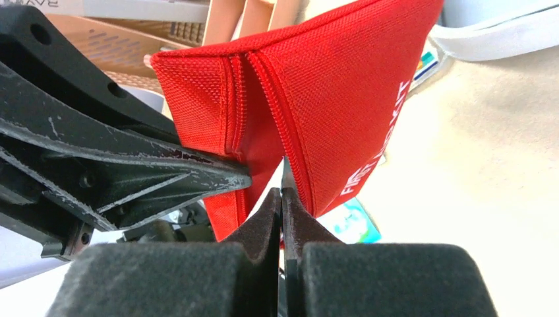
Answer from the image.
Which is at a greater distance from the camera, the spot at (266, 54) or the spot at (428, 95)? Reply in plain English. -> The spot at (428, 95) sits farther back.
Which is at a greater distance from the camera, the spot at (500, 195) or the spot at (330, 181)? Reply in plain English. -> The spot at (500, 195) sits farther back.
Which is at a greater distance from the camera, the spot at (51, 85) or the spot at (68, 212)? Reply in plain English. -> The spot at (68, 212) sits farther back.
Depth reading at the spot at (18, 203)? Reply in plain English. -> Around 0.114m.
